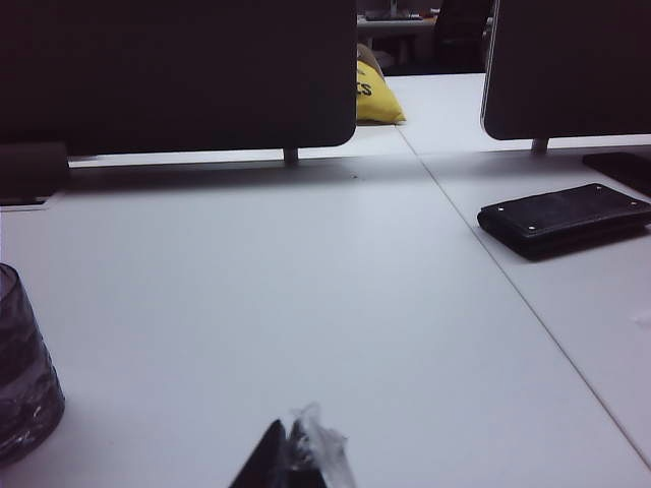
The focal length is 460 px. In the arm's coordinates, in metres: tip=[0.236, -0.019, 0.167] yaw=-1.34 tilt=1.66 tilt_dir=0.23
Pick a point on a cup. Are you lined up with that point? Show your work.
Cup: at (22, 377)
Spot straight below the gripper: below the image
Offset right in the image ≈ -0.167 m
Offset up in the image ≈ 0.124 m
Image right, in the arm's axes = (cos(yaw), sin(yaw)) = (cos(-1.34), sin(-1.34)) = (0.229, -0.973)
Image up, in the arm's axes = (-sin(yaw), cos(yaw)) = (0.973, 0.229)
Move = offset right × image right + offset up × image up = -0.167 × (0.229, -0.973) + 0.124 × (0.973, 0.229) = (0.082, 0.191) m
Goal = tip + move = (0.236, -0.019) + (0.082, 0.191) = (0.318, 0.172) m
Length of the move = √(0.082² + 0.191²) = 0.208 m
Lined up (within 0.02 m)? 0.208 ≥ 0.02, so no
